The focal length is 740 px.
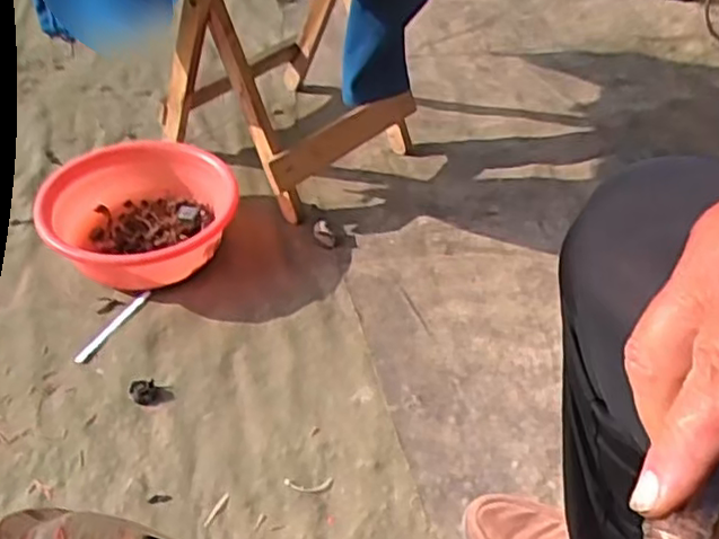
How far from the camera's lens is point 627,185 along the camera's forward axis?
39.8 centimetres

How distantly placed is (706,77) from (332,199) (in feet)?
2.463

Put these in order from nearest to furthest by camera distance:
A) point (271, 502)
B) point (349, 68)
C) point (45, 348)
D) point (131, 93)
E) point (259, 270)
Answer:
point (271, 502), point (45, 348), point (259, 270), point (349, 68), point (131, 93)

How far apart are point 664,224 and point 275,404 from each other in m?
0.563

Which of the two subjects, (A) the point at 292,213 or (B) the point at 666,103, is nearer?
(A) the point at 292,213

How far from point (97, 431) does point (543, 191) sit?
724mm

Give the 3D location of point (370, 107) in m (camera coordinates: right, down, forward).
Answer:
(0.016, -0.234, 1.075)

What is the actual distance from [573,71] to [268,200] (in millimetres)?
714

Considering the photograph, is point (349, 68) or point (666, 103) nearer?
point (349, 68)

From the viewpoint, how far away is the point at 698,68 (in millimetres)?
1387

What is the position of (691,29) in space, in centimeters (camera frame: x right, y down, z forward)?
(67.4, -48.7, 151.3)

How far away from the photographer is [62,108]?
125.0cm

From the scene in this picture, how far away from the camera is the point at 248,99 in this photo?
3.337 feet

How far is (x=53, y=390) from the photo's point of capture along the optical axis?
86.1cm

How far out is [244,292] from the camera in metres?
0.999

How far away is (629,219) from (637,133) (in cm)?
99.3

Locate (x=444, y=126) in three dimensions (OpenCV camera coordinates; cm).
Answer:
(14.8, -24.9, 130.1)

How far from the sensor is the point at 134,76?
1.397 meters

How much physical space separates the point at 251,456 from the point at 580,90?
954mm

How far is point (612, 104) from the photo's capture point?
1356 millimetres

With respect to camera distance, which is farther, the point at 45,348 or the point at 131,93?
the point at 131,93

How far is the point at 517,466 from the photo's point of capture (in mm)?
840

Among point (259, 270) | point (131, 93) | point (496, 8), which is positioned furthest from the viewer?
point (496, 8)
